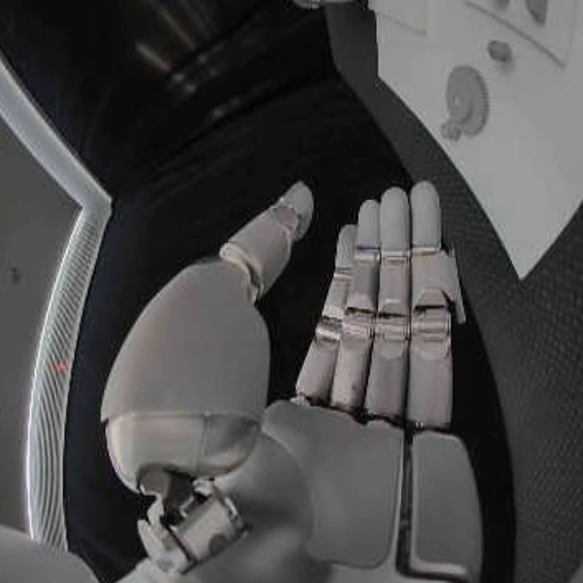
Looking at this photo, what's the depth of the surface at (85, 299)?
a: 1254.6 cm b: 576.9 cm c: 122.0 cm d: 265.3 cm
c
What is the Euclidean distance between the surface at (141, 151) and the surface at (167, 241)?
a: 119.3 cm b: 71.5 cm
b
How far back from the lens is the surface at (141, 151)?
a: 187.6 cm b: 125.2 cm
b
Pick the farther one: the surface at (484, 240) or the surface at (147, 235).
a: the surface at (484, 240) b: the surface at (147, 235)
b
